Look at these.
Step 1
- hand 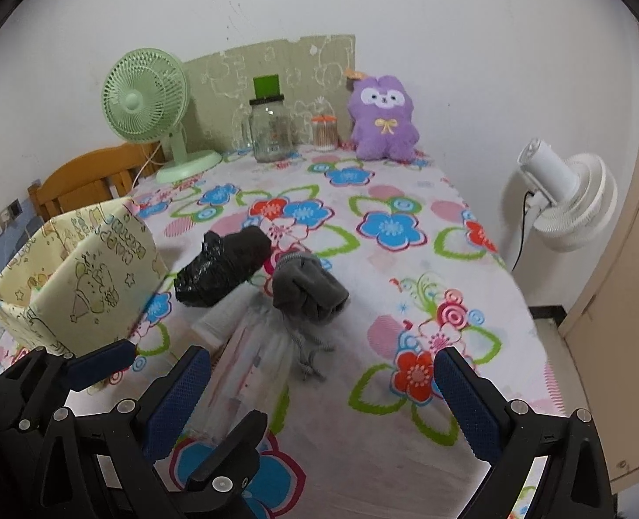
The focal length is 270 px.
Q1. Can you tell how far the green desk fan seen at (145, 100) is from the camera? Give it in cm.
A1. The camera is 37.0 cm from the green desk fan seen at (145, 100).

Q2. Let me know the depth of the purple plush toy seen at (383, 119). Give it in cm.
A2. Looks like 46.7 cm.

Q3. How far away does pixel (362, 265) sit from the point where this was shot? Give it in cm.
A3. The camera is 25.7 cm from pixel (362, 265).

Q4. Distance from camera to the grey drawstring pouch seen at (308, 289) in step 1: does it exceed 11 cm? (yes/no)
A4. Yes

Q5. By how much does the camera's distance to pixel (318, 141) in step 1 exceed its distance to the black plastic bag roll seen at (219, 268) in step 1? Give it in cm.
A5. 34.0 cm farther.

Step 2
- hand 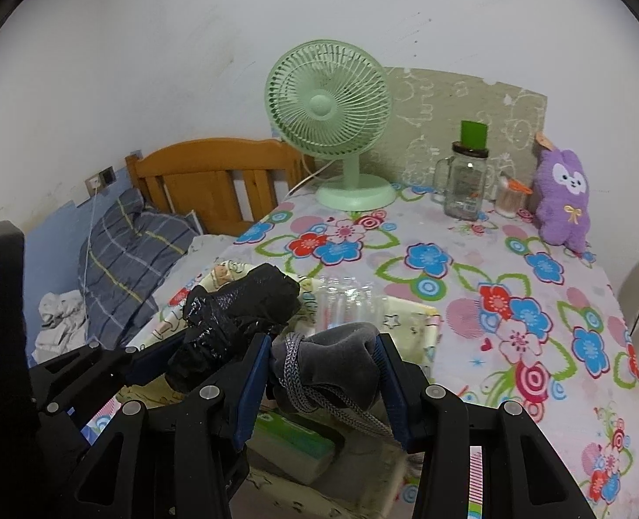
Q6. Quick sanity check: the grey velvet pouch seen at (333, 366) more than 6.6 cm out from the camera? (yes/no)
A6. Yes

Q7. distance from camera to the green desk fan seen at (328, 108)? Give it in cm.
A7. Estimated at 36.9 cm.

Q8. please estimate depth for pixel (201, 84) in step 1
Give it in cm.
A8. That's 54.7 cm.

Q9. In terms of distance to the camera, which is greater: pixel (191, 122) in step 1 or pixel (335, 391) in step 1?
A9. That's pixel (191, 122) in step 1.

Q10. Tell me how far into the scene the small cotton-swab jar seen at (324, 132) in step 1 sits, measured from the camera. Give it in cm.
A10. The small cotton-swab jar seen at (324, 132) in step 1 sits about 54.1 cm away.

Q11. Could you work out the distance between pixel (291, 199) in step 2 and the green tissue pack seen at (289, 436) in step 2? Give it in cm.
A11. I get 51.5 cm.

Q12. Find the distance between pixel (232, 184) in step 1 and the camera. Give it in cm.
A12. Pixel (232, 184) in step 1 sits about 45.4 cm away.

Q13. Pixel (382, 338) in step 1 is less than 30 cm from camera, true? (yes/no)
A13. Yes

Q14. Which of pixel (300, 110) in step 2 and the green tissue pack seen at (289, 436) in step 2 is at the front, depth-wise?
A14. Pretty sure it's the green tissue pack seen at (289, 436) in step 2.

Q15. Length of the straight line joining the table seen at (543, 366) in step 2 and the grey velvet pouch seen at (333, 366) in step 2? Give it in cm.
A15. It comes to 28.0 cm.

